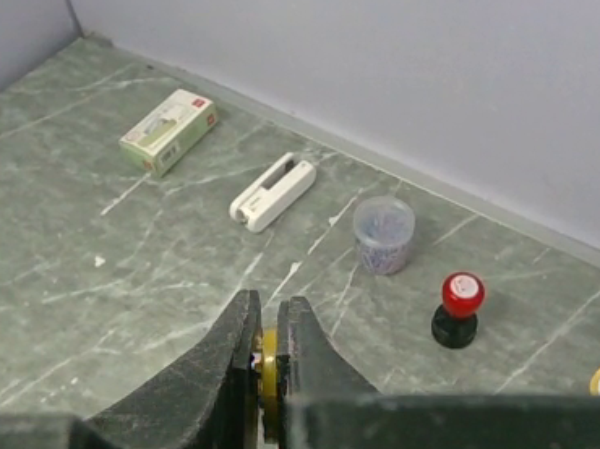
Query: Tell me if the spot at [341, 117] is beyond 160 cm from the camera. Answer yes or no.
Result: No
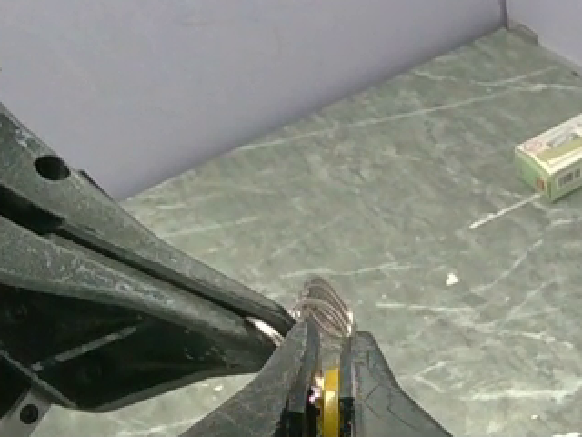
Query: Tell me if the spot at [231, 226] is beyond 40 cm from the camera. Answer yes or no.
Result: Yes
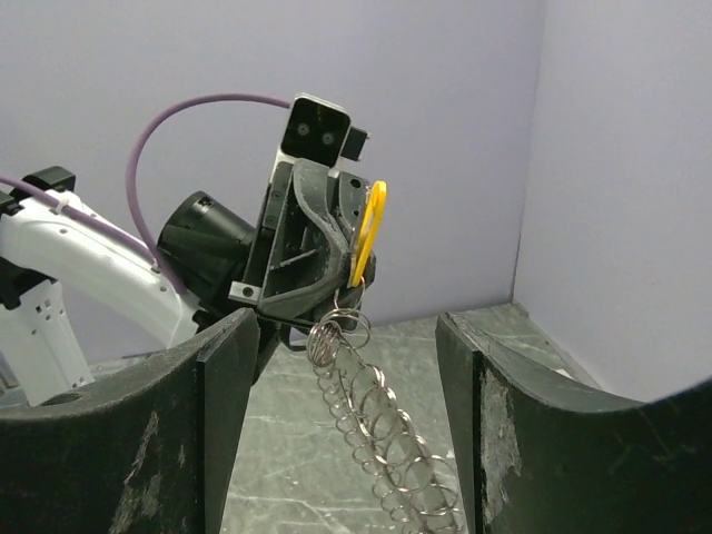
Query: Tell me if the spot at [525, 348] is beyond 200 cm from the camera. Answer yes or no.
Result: No
